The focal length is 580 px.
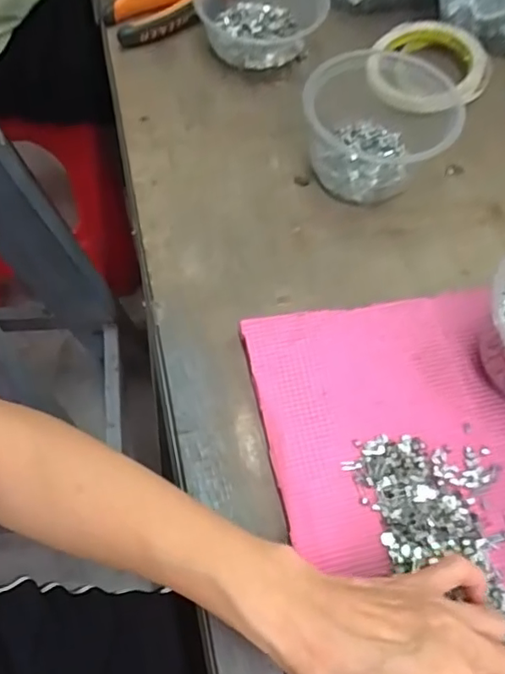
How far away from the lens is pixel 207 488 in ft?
1.201

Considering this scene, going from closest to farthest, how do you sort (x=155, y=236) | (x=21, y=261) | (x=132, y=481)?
(x=132, y=481)
(x=155, y=236)
(x=21, y=261)

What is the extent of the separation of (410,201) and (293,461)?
246 mm

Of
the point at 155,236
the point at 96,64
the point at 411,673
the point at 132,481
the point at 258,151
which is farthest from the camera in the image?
the point at 96,64

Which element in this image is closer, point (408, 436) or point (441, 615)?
point (441, 615)

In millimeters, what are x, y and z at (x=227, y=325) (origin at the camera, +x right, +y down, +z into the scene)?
(-19, -6, 427)

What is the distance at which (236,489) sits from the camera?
367mm

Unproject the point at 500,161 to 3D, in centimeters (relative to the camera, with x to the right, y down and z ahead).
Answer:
(20.4, -14.0, 55.3)

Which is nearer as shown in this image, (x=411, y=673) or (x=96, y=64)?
(x=411, y=673)

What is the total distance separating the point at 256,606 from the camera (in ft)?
0.865

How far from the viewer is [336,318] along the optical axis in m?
0.433

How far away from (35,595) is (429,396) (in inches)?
15.07

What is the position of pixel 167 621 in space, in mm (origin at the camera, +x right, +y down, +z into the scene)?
(-80, 272, 509)

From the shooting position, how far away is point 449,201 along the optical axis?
0.510 metres

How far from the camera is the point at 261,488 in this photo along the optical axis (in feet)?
1.210

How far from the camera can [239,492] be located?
36.7 cm

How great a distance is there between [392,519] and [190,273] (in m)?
0.226

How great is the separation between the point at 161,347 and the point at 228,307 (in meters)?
0.057

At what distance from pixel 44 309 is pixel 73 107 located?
332 mm

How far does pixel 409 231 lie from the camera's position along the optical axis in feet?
1.628

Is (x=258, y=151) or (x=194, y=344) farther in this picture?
(x=258, y=151)

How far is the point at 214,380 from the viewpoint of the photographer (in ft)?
1.338

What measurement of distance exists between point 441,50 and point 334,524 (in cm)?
44.9
